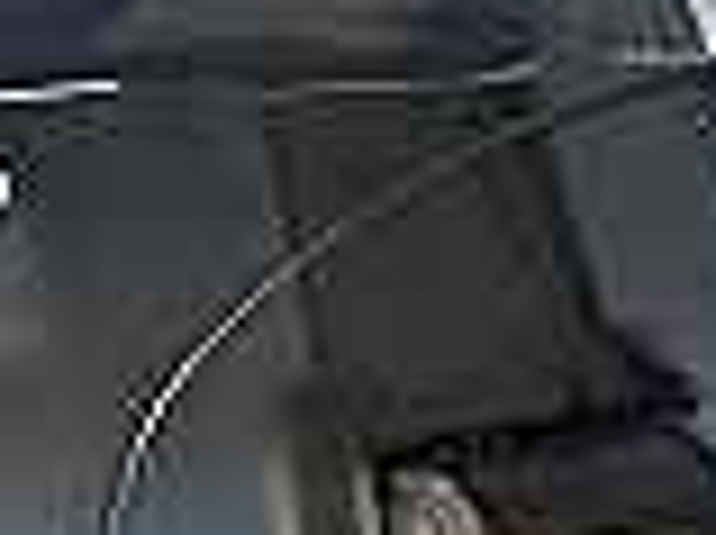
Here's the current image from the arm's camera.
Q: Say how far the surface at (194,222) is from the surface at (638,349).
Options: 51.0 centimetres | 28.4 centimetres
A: 28.4 centimetres
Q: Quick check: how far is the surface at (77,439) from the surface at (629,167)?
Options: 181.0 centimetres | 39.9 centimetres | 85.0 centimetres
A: 39.9 centimetres
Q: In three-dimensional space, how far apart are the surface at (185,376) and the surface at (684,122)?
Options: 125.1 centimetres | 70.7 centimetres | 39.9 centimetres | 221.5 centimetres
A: 39.9 centimetres
